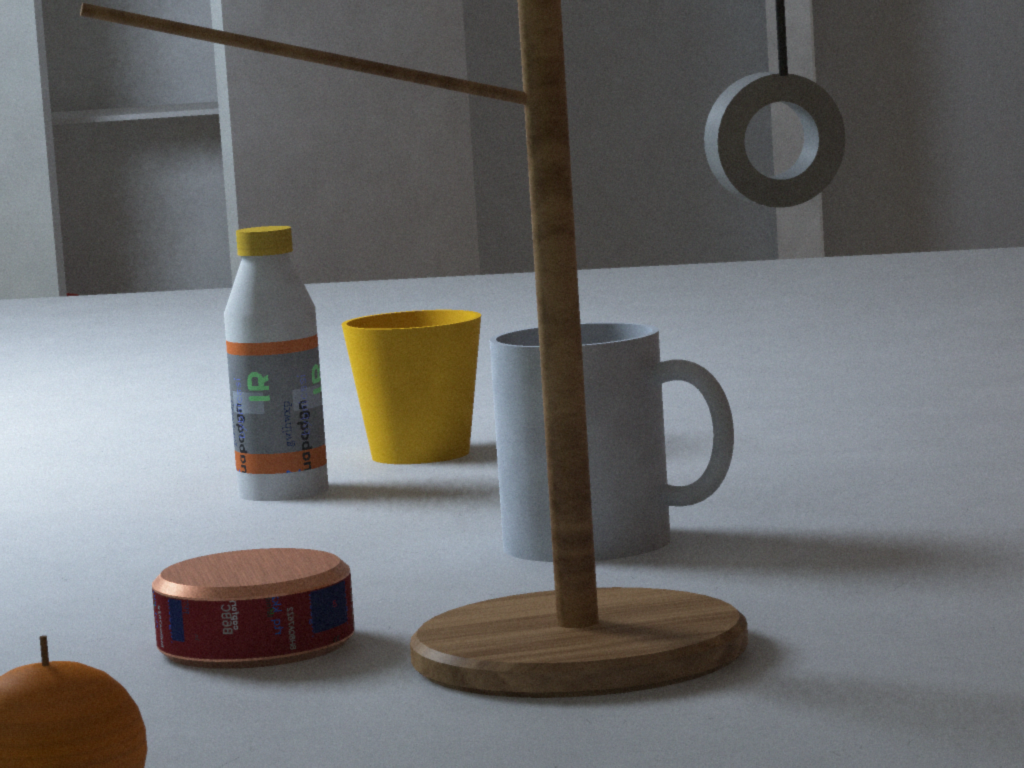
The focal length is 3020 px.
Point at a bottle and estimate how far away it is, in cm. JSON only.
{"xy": [274, 373], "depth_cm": 162.9}
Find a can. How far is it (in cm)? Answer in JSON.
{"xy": [253, 608], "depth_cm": 125.4}
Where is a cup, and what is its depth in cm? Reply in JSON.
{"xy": [415, 382], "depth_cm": 171.2}
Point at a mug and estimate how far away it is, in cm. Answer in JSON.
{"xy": [612, 436], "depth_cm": 142.5}
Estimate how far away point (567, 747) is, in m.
1.108
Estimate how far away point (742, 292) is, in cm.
241.9
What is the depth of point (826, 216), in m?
4.110
